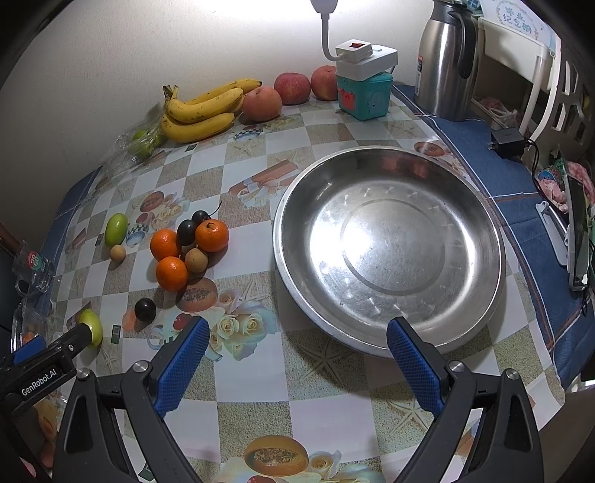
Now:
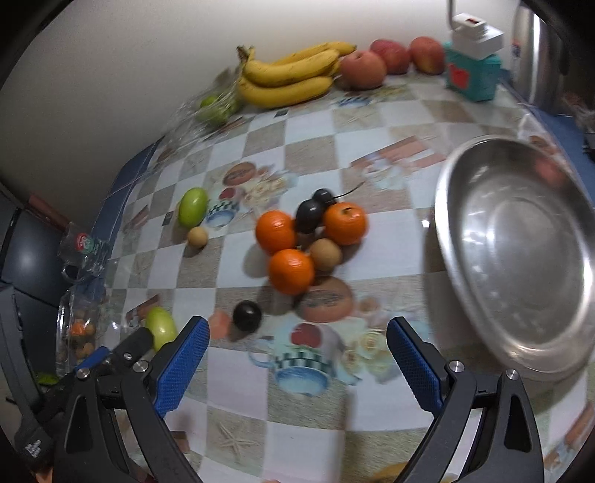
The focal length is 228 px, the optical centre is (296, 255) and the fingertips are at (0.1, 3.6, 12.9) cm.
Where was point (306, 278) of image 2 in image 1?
[180, 277]
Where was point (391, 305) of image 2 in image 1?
[244, 296]
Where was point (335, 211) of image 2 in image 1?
[202, 226]
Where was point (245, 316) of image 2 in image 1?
[142, 309]
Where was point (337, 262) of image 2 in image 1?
[206, 266]
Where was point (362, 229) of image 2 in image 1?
[221, 238]
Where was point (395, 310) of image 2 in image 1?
[247, 300]
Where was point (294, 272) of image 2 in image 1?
[171, 273]
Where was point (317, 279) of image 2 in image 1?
[192, 280]
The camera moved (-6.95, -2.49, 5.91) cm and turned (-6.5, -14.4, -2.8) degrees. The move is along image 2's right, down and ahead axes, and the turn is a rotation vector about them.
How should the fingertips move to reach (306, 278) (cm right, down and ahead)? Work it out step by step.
Match in image 1: (180, 277)
Lens distortion: too large to triangulate
Depth: about 17.1 cm
Right of the camera = (x - centre x) * depth / focal length = (306 - 296) * 17.1 / 228 = 0.8 cm
Down from the camera = (y - centre y) * depth / focal length = (278 - 255) * 17.1 / 228 = 1.7 cm
Offset = (right, down, depth) - fingertips = (0.8, 1.7, 17.1) - (0.1, 3.6, 12.9) = (0.7, -1.9, 4.2) cm
Would closing now pinch that exact spot? no
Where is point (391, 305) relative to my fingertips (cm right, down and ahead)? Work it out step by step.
Match in image 1: (244, 296)
Lens distortion: too large to triangulate
Depth: about 16.0 cm
Right of the camera: about 7.2 cm
Down from the camera: about 3.8 cm
Offset = (right, down, depth) - fingertips = (7.2, 3.8, 16.0) - (0.1, 3.6, 12.9) = (7.1, 0.2, 3.1) cm
Would closing now pinch that exact spot? no
